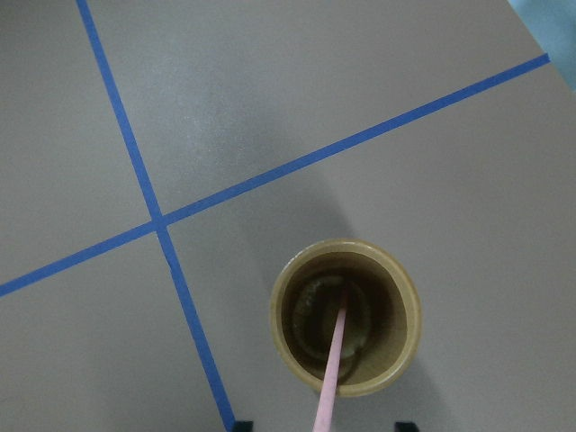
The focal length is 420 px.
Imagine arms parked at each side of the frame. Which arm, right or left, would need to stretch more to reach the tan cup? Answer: Left.
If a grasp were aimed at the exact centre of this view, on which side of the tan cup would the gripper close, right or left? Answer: Left.
